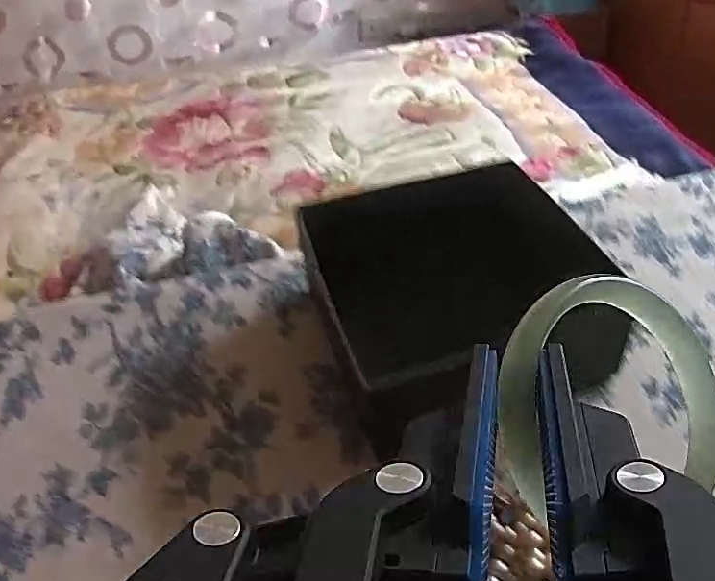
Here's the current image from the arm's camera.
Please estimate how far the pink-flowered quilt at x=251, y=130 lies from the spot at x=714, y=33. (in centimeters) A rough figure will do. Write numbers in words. One hundred twenty-five centimetres
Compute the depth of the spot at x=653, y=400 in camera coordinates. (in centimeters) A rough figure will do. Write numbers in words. Twenty-six centimetres
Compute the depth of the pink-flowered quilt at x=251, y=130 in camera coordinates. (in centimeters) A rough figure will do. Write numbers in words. One hundred eleven centimetres
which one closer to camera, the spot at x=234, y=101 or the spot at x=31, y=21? The spot at x=234, y=101
